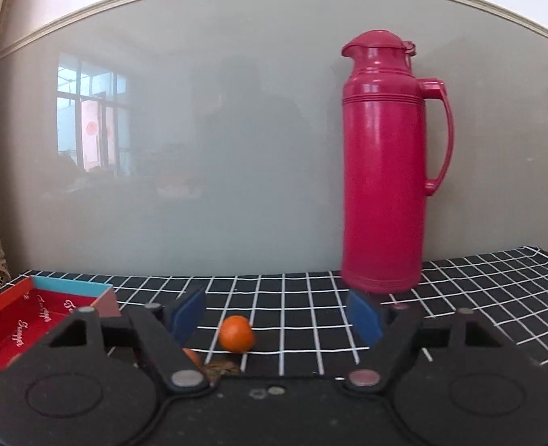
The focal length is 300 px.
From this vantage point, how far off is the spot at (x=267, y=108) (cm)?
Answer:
48.7 cm.
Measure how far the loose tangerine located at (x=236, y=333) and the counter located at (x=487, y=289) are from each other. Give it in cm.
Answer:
38.8 cm.
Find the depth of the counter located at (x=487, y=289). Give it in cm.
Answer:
38.4 cm.
